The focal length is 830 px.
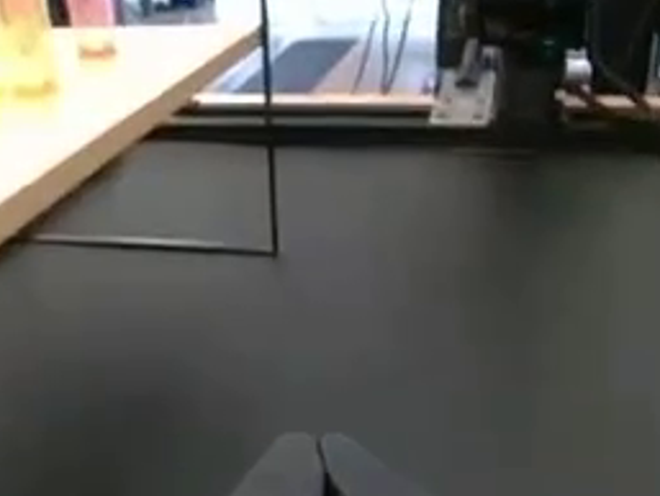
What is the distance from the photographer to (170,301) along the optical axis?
1.613ft

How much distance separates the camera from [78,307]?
489mm

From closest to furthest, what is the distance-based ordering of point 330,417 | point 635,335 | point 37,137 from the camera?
1. point 37,137
2. point 330,417
3. point 635,335

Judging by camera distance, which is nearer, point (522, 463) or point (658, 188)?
point (522, 463)

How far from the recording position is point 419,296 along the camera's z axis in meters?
0.483

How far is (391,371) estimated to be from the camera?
410mm

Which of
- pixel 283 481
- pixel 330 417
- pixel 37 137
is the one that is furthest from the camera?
pixel 330 417

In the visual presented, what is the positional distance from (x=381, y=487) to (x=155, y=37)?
430mm

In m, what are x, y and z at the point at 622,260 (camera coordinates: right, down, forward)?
(0.173, 0.009, 0.517)

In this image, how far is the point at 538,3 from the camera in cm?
69.9

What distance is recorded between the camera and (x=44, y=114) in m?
0.340

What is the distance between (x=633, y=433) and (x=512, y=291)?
0.454ft

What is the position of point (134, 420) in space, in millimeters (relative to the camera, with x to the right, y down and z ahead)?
(-92, 81, 379)

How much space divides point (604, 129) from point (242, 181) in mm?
301

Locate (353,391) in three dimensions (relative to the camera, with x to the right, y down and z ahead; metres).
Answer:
(0.010, 0.069, 0.396)

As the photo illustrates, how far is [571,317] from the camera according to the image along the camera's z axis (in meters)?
0.456

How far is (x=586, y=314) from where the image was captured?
0.456m

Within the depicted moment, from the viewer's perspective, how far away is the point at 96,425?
37.5cm

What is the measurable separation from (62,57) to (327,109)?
0.406 meters

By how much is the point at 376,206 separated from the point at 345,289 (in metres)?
0.129

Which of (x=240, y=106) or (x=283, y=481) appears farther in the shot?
(x=240, y=106)

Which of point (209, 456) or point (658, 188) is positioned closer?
point (209, 456)

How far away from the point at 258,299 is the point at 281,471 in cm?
40.5
